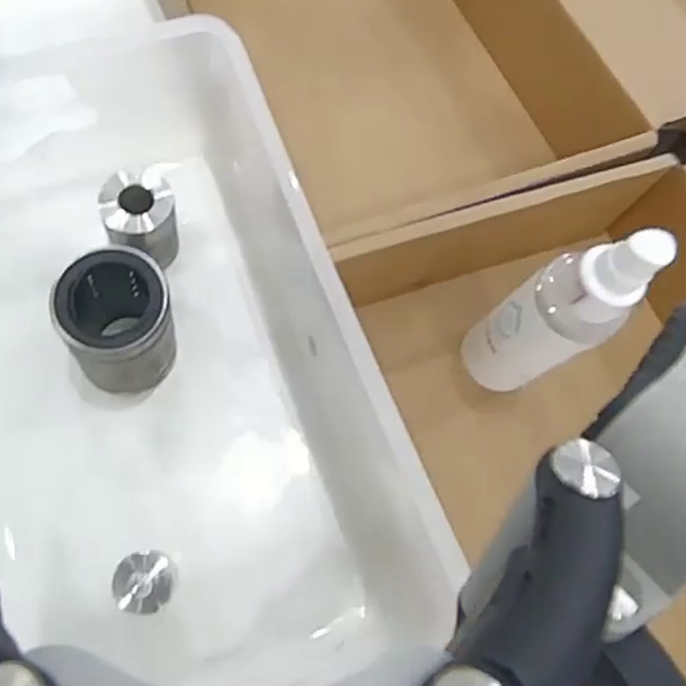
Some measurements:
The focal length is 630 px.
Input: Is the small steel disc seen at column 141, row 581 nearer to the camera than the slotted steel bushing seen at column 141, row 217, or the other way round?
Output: The small steel disc.
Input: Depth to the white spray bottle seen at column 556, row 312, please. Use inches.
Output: Approximately 9.9in.
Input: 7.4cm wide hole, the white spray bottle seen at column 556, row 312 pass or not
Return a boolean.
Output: True
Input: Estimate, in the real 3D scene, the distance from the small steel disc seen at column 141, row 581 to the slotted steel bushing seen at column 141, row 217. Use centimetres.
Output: Approximately 16.4cm.
